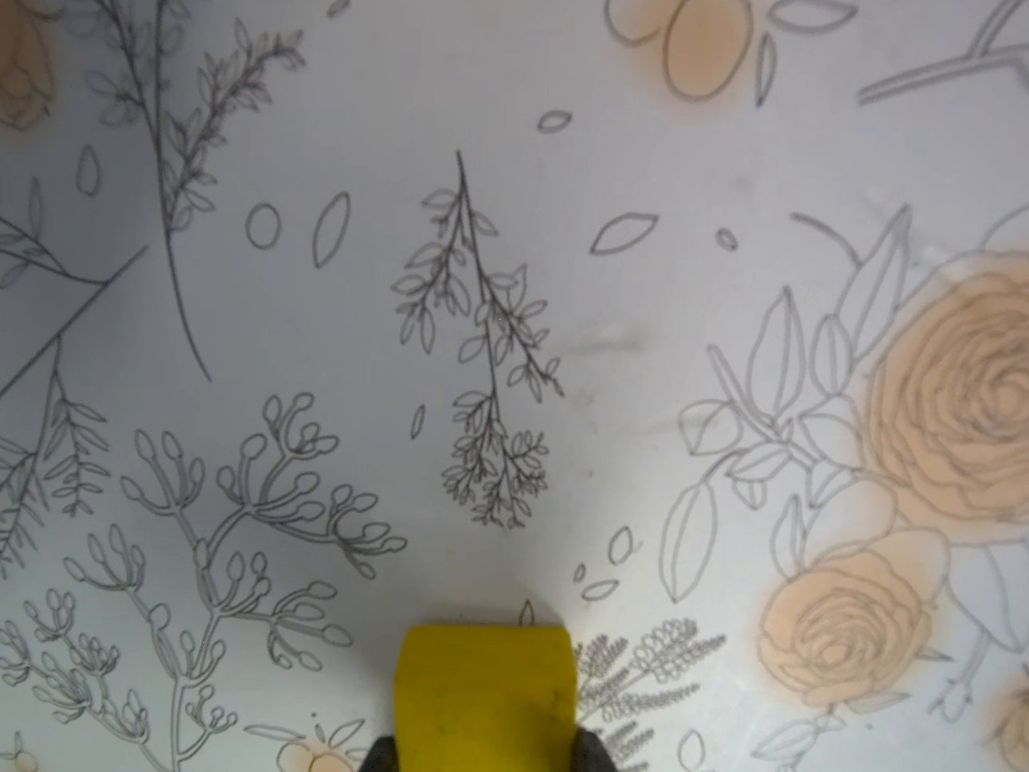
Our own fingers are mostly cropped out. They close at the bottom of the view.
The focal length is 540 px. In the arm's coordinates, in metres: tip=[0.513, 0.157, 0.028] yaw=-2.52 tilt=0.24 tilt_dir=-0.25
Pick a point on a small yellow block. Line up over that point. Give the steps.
Small yellow block: at (485, 686)
Where the gripper would land: (482, 765)
Offset right in the picture ≈ 0.001 m
Offset up in the picture ≈ 0.018 m
Picture right, in the arm's axes = (cos(yaw), sin(yaw)) = (cos(-2.52), sin(-2.52)) = (-0.813, -0.582)
Picture up, in the arm's axes = (-sin(yaw), cos(yaw)) = (0.582, -0.813)
Move = offset right * picture right + offset up * picture up = 0.001 * (-0.813, -0.582) + 0.018 * (0.582, -0.813) = (0.010, -0.015) m
Goal = tip + move = (0.513, 0.157) + (0.010, -0.015) = (0.523, 0.142) m
Distance to move = sqrt(0.010^2 + (-0.015)^2) = 0.018 m
Lined up before moving (within 0.02 m)? 0.018 < 0.02, so yes
